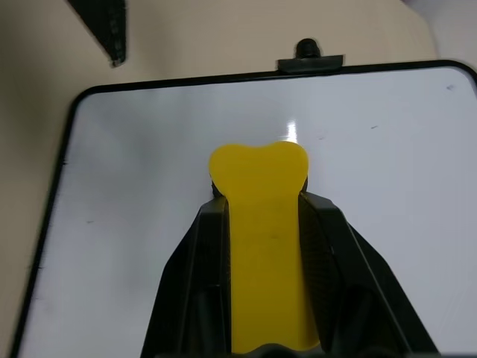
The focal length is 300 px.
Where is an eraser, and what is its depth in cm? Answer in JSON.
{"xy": [261, 224], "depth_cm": 9.5}
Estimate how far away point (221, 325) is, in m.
0.064
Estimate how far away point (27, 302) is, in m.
0.118
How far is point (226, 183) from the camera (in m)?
0.100
